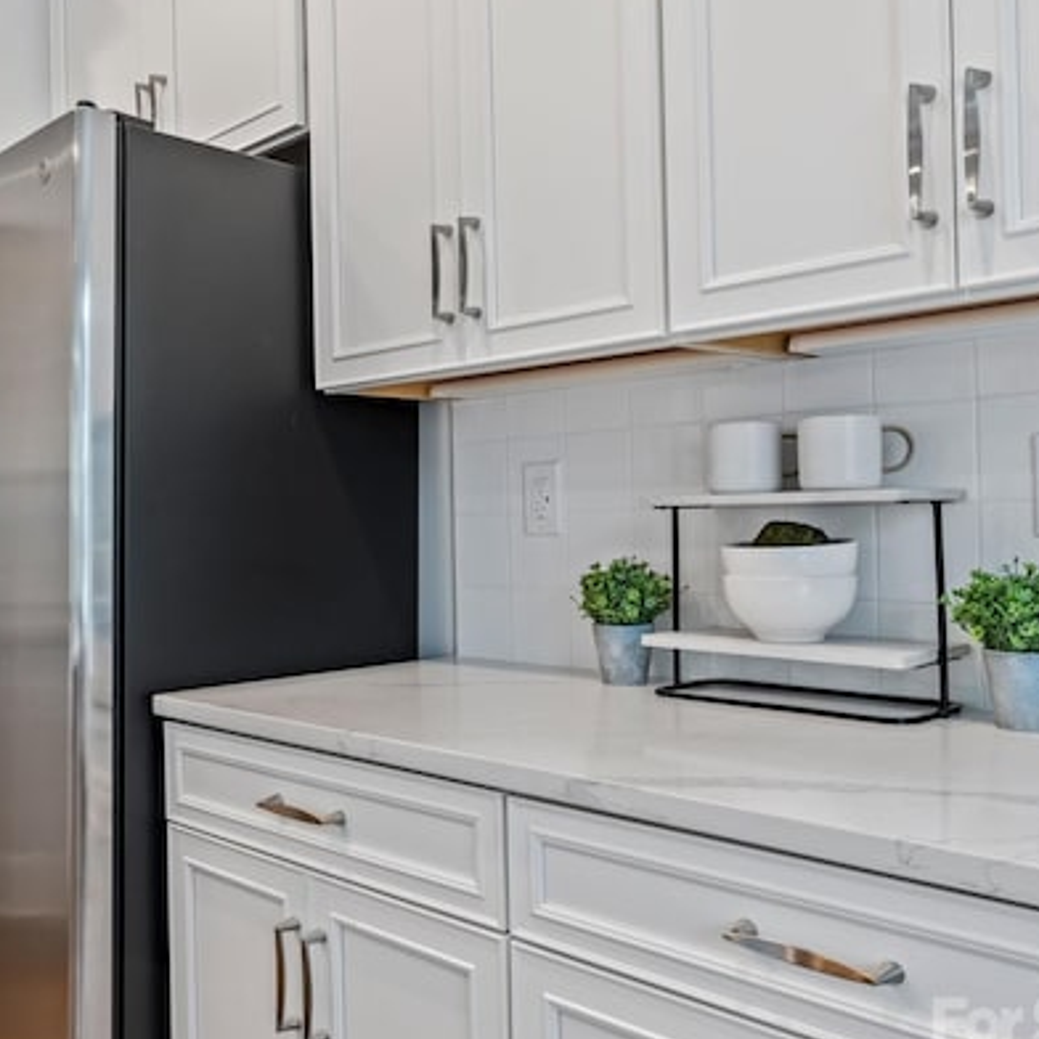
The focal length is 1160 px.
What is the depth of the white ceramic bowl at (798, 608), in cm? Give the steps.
Edge pixels: (724, 595), (856, 597)
Actual span ≈ 17.6 cm
Span in pixels = √((856 − 724)² + (597 − 595)²) = 132 px
Distance = focal length × actual span / span in pixels = 1160 × 17.6 / 132 = 154.7 cm
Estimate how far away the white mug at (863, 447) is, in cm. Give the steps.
Edge pixels: (796, 449), (914, 449)
Actual span ≈ 15.7 cm
Span in pixels = 914 − 796 = 118 px
Distance = focal length × actual span / span in pixels = 1160 × 15.7 / 118 = 154.3 cm
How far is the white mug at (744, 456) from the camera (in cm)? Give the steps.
Edge pixels: (707, 456), (781, 456)
Actual span ≈ 10.6 cm
Span in pixels = 781 − 707 = 74 px
Distance = focal length × actual span / span in pixels = 1160 × 10.6 / 74 = 166.2 cm
